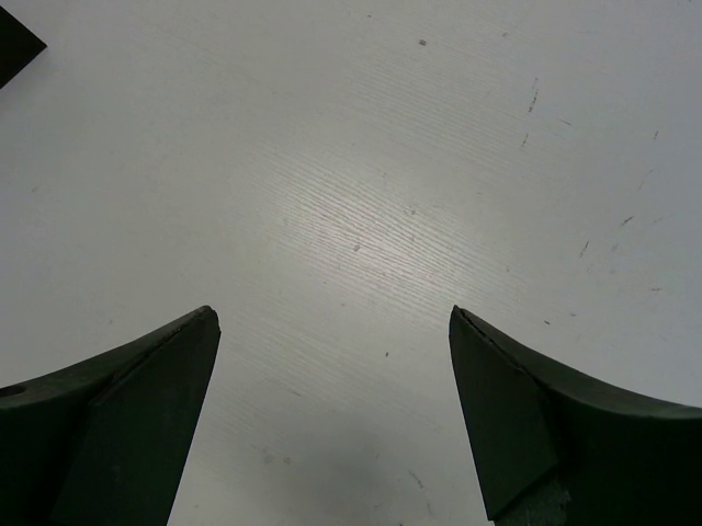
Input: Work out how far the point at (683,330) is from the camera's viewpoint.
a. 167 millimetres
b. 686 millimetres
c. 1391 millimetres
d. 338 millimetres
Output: d. 338 millimetres
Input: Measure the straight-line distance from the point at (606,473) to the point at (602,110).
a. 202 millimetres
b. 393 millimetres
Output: b. 393 millimetres
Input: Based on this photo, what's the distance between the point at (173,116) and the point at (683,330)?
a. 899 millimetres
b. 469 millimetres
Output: b. 469 millimetres
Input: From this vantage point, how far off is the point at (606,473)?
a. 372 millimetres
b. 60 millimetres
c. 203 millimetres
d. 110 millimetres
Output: b. 60 millimetres
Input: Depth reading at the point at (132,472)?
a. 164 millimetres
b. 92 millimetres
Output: b. 92 millimetres
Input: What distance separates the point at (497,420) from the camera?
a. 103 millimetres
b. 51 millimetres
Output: a. 103 millimetres
